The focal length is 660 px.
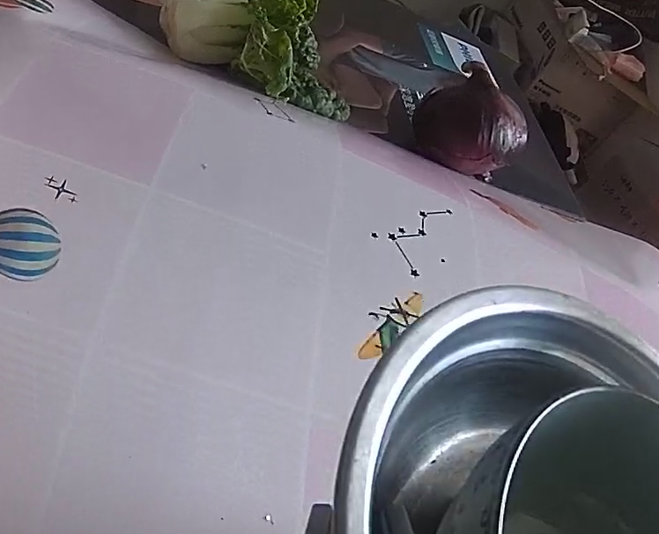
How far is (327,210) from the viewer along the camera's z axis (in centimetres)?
38.3

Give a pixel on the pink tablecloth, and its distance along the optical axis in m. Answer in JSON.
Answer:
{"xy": [2, 384], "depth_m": 0.232}

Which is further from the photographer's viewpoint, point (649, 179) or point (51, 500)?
point (649, 179)

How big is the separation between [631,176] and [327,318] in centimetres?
91.9

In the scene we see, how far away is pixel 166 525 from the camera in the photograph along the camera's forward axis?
227 mm

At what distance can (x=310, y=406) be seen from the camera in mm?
294

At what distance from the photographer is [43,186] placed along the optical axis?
30.4cm

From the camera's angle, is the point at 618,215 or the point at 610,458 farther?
the point at 618,215

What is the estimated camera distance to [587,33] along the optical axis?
1.44 metres

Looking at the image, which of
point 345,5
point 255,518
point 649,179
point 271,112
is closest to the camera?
point 255,518

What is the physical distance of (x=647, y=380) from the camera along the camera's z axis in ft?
0.63

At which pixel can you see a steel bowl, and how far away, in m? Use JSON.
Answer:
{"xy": [447, 384], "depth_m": 0.173}

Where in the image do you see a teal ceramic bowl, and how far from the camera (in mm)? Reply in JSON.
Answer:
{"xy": [636, 498], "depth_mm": 176}

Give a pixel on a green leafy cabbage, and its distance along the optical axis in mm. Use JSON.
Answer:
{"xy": [248, 18], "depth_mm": 476}

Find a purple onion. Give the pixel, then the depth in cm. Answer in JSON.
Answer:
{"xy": [469, 128], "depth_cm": 53.5}

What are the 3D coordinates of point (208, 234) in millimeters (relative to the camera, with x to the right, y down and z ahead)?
(-62, -17, 332)

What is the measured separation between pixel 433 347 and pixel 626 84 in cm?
154.3

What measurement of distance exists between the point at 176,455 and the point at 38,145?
0.599 feet

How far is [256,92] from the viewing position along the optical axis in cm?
46.3

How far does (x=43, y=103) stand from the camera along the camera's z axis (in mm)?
342

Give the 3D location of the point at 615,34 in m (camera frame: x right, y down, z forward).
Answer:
(0.699, -0.607, 1.469)

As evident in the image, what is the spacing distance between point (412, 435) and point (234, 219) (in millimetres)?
206
